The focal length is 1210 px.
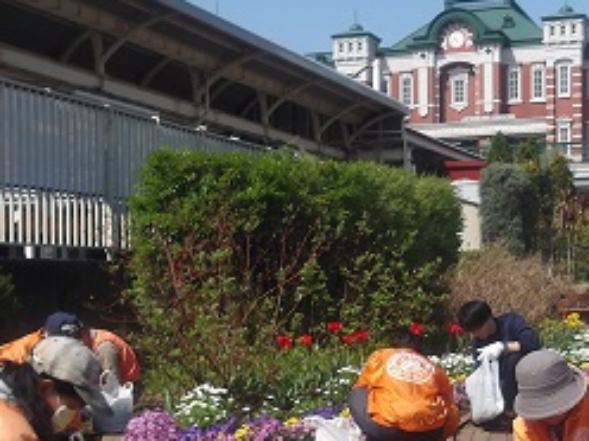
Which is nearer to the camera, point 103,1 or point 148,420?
point 148,420

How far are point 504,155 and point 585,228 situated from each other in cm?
307

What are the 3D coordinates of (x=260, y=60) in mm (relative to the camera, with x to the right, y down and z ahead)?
(-606, -2832, 21796)

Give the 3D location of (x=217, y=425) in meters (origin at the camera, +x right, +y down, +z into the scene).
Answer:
(-0.52, 1.39, 8.14)

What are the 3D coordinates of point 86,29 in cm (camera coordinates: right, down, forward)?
(-296, -271, 1759)

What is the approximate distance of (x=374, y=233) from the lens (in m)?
13.7

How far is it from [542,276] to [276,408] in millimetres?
10733

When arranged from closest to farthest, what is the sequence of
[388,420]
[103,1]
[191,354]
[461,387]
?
[388,420] → [191,354] → [461,387] → [103,1]

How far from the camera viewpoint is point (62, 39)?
1772 centimetres

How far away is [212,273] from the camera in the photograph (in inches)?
431

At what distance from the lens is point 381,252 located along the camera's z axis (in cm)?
1376

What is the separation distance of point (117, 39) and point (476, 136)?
48247mm

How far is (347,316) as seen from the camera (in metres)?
12.9

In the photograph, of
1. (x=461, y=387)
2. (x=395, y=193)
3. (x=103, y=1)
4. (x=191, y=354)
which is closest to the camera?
(x=191, y=354)

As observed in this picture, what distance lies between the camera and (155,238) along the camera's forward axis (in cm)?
1117

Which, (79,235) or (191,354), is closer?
(191,354)

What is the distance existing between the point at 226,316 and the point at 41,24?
8516 millimetres

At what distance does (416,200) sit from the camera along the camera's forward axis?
15.0 m

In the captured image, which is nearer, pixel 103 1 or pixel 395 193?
pixel 395 193

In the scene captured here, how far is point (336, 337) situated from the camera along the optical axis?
1184cm

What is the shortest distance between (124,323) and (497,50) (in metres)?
68.5

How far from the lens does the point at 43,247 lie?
11.7 metres

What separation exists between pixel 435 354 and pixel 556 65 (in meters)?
65.9
